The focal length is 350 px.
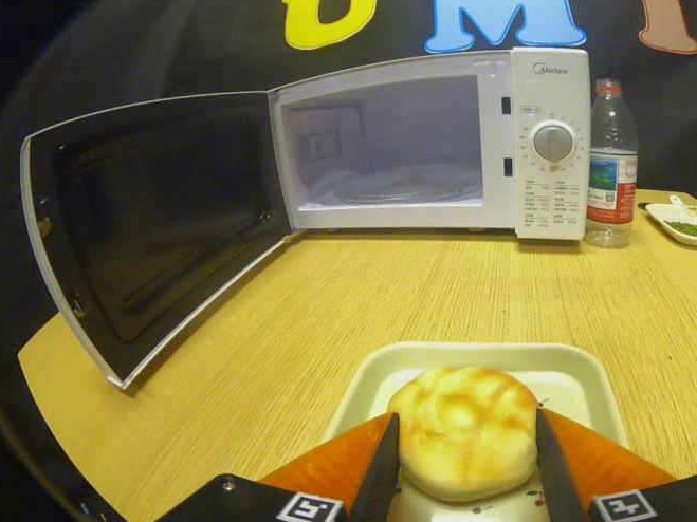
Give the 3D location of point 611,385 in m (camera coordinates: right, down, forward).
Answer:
(0.150, 0.087, 0.149)

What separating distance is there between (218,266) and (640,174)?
756 mm

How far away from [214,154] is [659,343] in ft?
1.532

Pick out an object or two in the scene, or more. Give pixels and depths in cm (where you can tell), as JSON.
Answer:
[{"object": "soft-looking bun", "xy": [465, 427], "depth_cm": 11.5}, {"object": "clear plastic bottle", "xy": [611, 163]}, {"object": "pale wood-grain bench", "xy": [650, 311], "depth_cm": 19.0}, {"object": "white smooth-plastic microwave", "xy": [550, 99], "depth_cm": 24.5}, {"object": "glossy white plate", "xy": [571, 369], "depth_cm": 16.6}]

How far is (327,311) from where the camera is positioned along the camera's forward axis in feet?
1.005

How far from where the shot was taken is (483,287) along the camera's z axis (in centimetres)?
28.3

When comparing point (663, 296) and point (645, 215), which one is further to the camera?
point (645, 215)

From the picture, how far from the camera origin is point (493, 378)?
0.435ft

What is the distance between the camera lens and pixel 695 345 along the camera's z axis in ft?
0.464

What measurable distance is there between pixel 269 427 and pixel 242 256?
0.267 metres

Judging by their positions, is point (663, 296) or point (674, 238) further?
point (674, 238)

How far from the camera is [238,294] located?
15.25 inches

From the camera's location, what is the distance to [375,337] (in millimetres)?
254

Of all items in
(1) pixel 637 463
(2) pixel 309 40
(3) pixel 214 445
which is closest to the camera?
(1) pixel 637 463

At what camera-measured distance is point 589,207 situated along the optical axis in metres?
0.296

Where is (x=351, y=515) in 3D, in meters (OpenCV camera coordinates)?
(-0.007, 0.075, 0.069)

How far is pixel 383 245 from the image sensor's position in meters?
0.414

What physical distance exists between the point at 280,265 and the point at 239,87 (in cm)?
73.5
